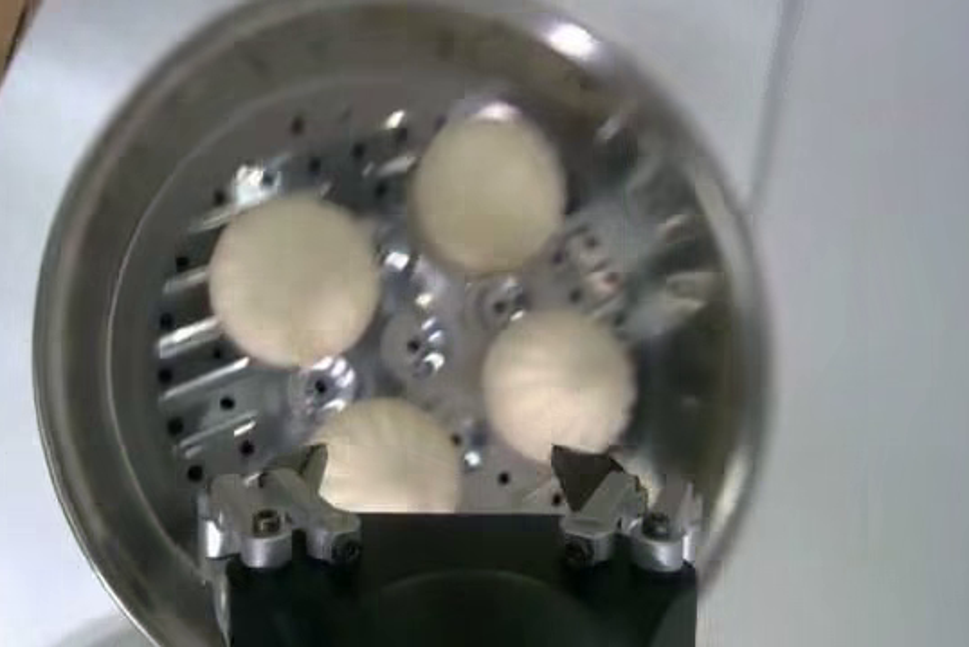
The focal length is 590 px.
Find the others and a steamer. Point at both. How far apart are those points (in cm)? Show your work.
Others: at (292, 278), depth ≈ 24.7 cm
Steamer: at (83, 346), depth ≈ 22.8 cm
Difference in the image plane ≈ 8.3 cm
Depth difference = 24.7 − 22.8 = 1.9 cm
Straight-line distance = √(difference in the image plane² + depth difference²) = √(8.3² + 1.9²) = 8.5 cm
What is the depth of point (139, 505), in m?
0.24
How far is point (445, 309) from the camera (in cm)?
30.3
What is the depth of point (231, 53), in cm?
22.9
